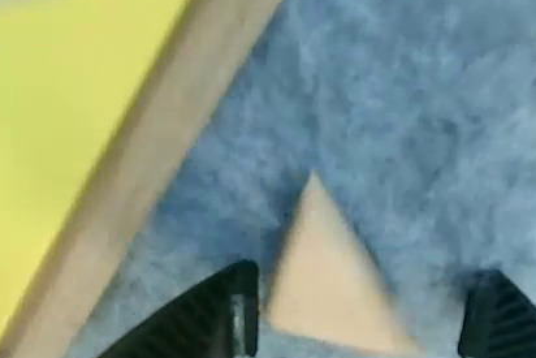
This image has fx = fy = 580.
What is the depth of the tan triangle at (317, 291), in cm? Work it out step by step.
True size ≈ 2.3 cm
Edges: (268, 320), (371, 261)
Size in pixels = √((371 - 268)² + (320 - 261)²) = 119 px
Depth = focal length × true size / size in pixels = 580 × 2.3 / 119 = 11.2 cm
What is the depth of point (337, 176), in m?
0.110
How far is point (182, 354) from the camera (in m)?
0.095
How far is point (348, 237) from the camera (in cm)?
10.8
